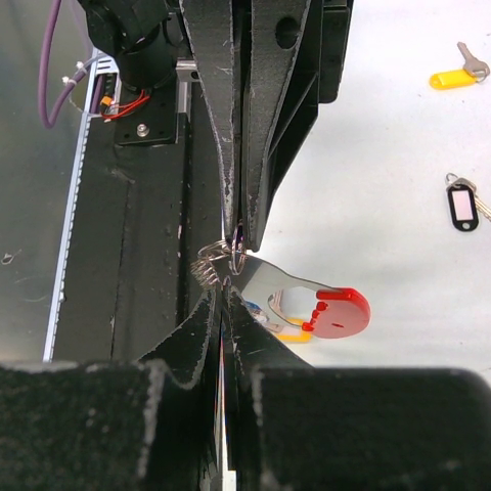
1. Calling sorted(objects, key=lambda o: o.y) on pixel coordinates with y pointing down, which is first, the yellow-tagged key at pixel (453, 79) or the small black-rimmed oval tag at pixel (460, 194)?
the yellow-tagged key
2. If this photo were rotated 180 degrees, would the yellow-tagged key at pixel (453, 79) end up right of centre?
no
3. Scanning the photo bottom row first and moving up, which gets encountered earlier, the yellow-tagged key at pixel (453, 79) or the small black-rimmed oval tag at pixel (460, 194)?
the small black-rimmed oval tag
